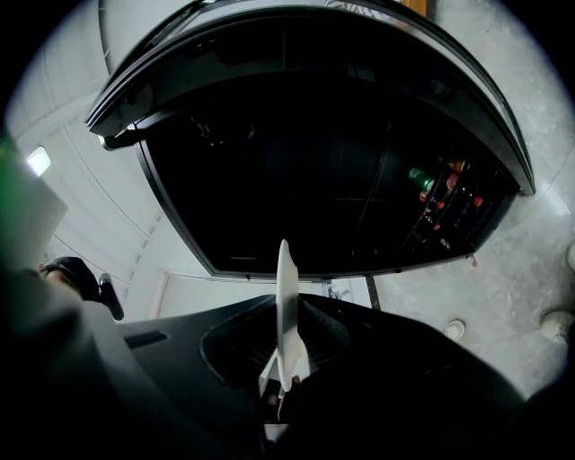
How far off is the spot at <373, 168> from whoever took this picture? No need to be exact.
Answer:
42 centimeters.
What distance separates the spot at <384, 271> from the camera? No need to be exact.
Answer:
31 centimeters.
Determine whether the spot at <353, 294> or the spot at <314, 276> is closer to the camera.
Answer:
The spot at <314, 276>.
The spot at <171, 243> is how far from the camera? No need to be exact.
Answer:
147 centimeters.
